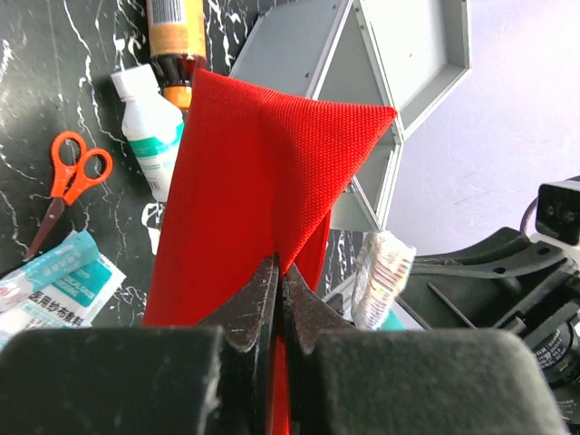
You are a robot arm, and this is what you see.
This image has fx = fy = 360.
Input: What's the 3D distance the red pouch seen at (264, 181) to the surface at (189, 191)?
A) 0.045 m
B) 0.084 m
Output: A) 0.045 m
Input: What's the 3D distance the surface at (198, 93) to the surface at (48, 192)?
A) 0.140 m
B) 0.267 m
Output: A) 0.140 m
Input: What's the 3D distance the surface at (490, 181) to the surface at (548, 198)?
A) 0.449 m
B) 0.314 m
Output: A) 0.449 m
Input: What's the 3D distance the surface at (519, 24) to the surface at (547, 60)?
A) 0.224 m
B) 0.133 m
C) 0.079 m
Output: C) 0.079 m
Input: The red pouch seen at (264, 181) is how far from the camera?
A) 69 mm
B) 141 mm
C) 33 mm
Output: B) 141 mm
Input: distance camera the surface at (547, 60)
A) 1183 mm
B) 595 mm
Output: B) 595 mm
